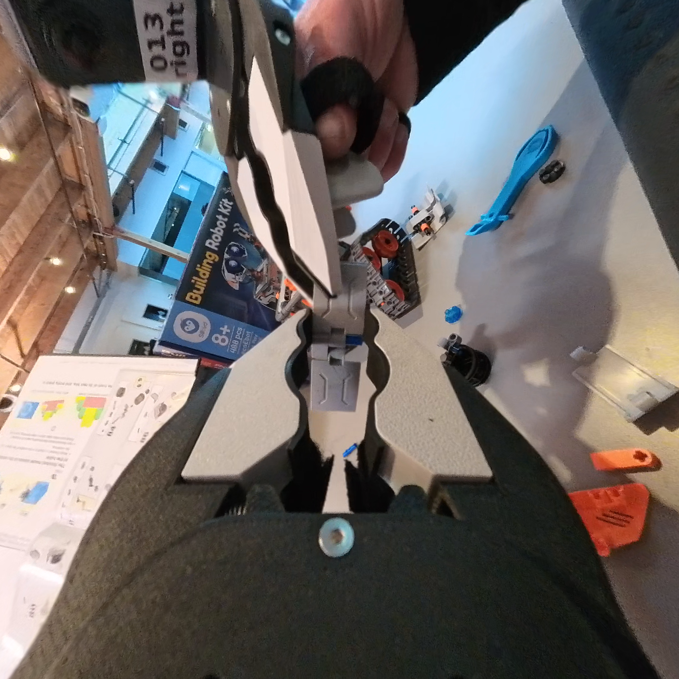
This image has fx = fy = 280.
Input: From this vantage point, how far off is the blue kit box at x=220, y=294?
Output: Around 41.8 centimeters.
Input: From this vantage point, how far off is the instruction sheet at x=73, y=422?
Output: Around 37.9 centimeters.
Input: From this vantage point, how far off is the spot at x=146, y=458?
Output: Around 6.6 centimeters.
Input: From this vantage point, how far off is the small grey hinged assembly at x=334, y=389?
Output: Around 14.5 centimeters.
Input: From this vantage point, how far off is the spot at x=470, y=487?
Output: Around 6.1 centimeters.
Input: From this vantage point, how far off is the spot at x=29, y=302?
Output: Around 475.6 centimeters.
